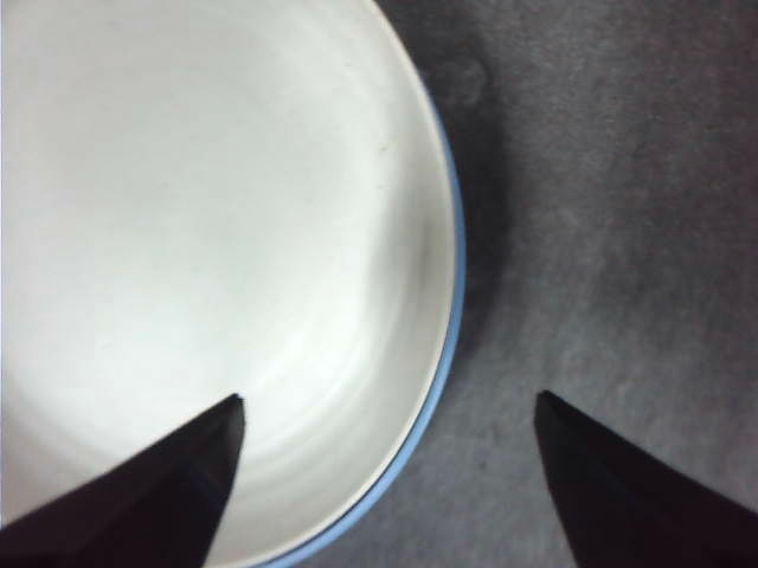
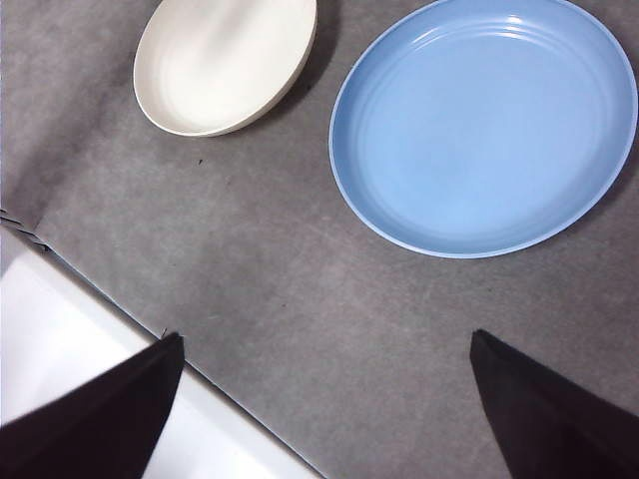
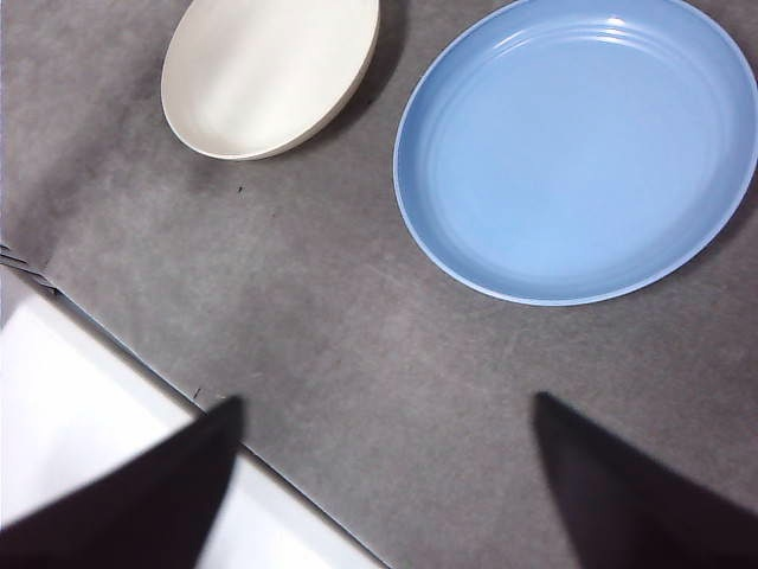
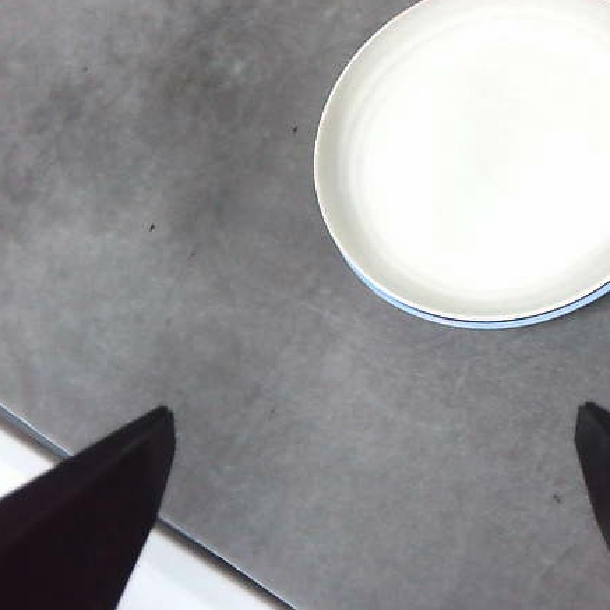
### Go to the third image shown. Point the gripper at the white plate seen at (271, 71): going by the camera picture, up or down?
To be aimed dead at the white plate seen at (271, 71), I should move in my camera view up.

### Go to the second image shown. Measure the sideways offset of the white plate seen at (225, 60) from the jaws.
Laterally, the white plate seen at (225, 60) lies away from the gripper tips by 0.100 metres to the left.

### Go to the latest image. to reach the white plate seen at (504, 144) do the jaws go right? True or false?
True

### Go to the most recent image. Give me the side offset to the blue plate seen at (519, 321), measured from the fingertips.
I need to move sideways to line up with the blue plate seen at (519, 321), and the move is 0.074 metres to the right.

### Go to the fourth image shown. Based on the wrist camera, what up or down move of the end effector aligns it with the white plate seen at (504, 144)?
Aligning the fingers with the white plate seen at (504, 144), as seen in the wrist camera, takes a vertical move of 0.008 metres up.

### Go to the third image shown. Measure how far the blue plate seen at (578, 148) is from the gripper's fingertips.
From the fingertips, the distance to the blue plate seen at (578, 148) comes to 0.258 metres.

